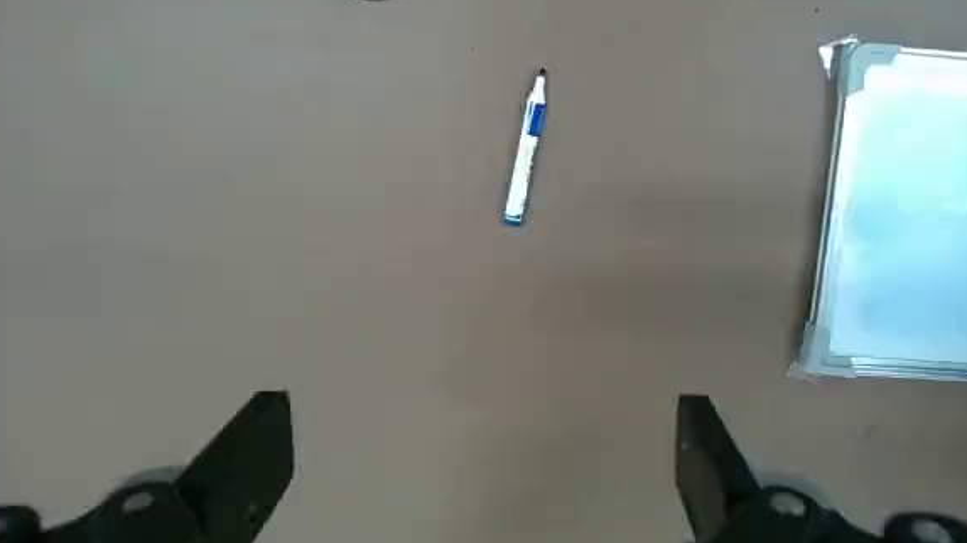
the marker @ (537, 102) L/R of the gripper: Right
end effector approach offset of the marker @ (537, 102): 16.3 inches
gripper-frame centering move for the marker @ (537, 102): Right: 0.5 inches; up: 2.9 inches
